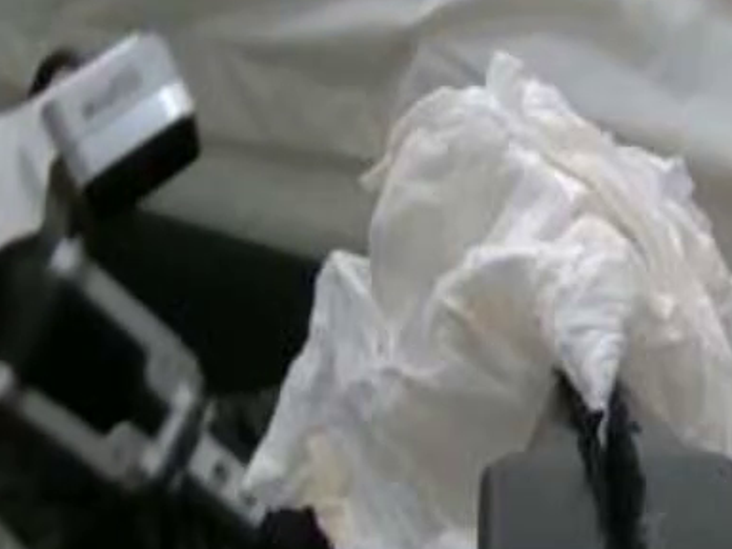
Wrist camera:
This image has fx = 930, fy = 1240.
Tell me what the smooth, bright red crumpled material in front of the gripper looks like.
The crumpled material is white and wrinkled, not smooth and bright red.

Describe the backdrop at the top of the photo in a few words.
Pale, wrinkled, sheet-like material

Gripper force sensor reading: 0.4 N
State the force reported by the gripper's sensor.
The gripper's force sensor reads 0.4 N.

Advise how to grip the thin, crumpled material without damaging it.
Pinch it lightly and move it slowly, as it looks thin and could tear.

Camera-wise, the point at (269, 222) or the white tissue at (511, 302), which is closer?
the white tissue at (511, 302)

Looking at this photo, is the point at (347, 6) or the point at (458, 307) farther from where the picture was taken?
the point at (347, 6)

